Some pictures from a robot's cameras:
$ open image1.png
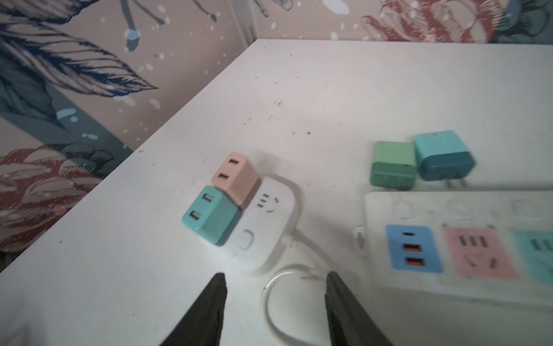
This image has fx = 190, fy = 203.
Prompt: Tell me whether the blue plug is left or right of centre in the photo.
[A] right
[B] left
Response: A

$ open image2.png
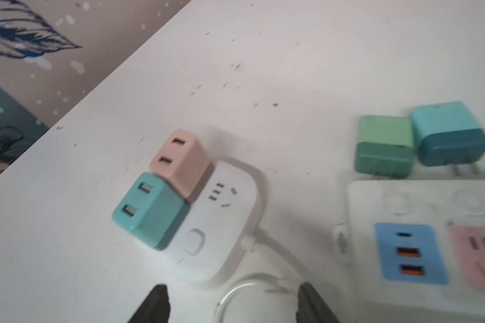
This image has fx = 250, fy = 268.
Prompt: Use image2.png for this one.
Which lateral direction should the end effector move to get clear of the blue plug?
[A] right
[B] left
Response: B

